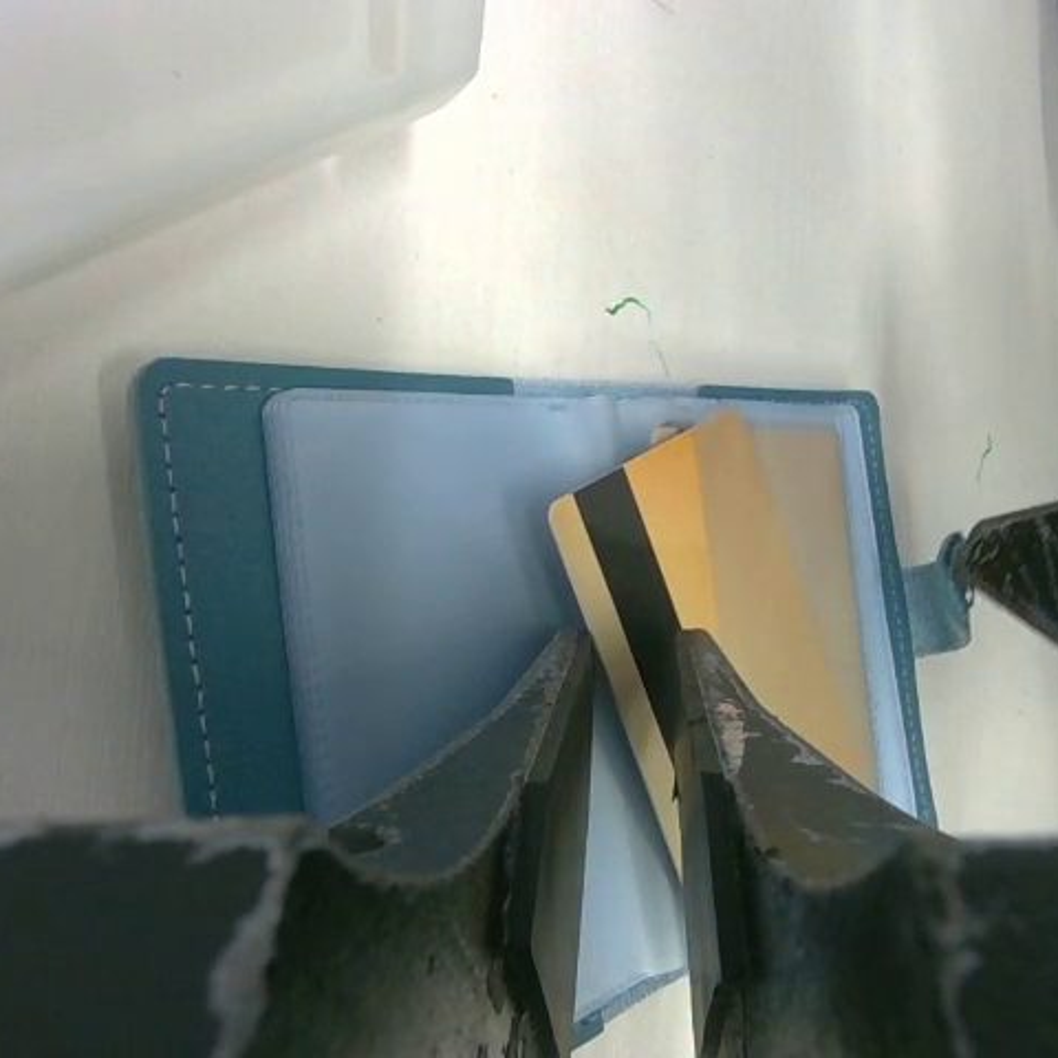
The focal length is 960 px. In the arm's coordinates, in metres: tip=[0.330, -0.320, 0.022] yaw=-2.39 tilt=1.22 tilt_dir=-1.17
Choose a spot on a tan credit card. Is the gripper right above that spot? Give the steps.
Tan credit card: at (686, 556)
Where the gripper would land: (614, 652)
Offset right in the picture ≈ 0.016 m
Offset up in the picture ≈ 0.018 m
Picture right, in the arm's axes = (cos(yaw), sin(yaw)) = (cos(-2.39), sin(-2.39)) = (-0.731, -0.683)
Picture up, in the arm's axes = (-sin(yaw), cos(yaw)) = (0.683, -0.731)
Move = offset right × picture right + offset up × picture up = 0.016 × (-0.731, -0.683) + 0.018 × (0.683, -0.731) = (0.001, -0.024) m
Target = tip + move = (0.330, -0.320) + (0.001, -0.024) = (0.331, -0.344) m
Length of the move = √(0.001² + (-0.024)²) = 0.024 m
Lined up (within 0.02 m)? 0.024 ≥ 0.02, so no
